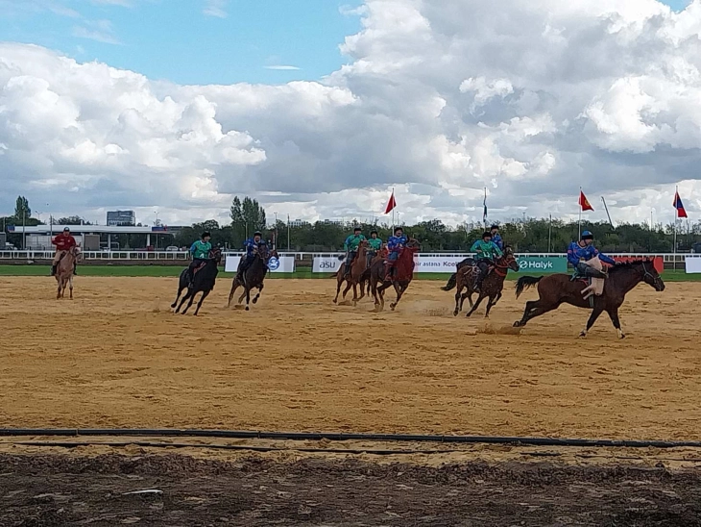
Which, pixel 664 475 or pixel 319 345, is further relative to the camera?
pixel 319 345

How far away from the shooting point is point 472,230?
68688 mm

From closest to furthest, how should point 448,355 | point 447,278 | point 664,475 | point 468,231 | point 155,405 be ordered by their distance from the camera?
point 664,475
point 155,405
point 448,355
point 447,278
point 468,231

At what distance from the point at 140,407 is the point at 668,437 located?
5901 millimetres

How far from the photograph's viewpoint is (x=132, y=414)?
32.4ft

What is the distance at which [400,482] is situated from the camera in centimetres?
723

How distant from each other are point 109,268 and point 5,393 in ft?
140

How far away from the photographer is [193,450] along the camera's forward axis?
825 centimetres

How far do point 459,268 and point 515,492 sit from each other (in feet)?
55.8

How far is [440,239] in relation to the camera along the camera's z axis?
6881 cm

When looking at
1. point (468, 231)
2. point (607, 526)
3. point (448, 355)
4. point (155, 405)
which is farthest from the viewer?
point (468, 231)

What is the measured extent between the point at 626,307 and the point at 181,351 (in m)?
15.0

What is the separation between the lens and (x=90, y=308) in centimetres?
2433

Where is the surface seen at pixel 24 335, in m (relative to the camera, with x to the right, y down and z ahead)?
(-6.51, 1.43, 17.48)

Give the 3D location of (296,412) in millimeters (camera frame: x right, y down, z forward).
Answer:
(-625, 1710, 10086)

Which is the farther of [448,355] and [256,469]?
[448,355]

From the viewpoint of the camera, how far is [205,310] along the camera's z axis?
23891 mm

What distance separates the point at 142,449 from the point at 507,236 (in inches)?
2355

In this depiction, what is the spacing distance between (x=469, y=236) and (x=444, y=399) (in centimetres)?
5567

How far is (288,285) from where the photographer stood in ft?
120

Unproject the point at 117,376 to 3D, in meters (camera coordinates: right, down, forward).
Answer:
(-3.34, 1.62, 12.54)

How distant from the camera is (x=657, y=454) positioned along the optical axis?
8.10 meters

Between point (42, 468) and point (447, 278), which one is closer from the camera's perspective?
point (42, 468)
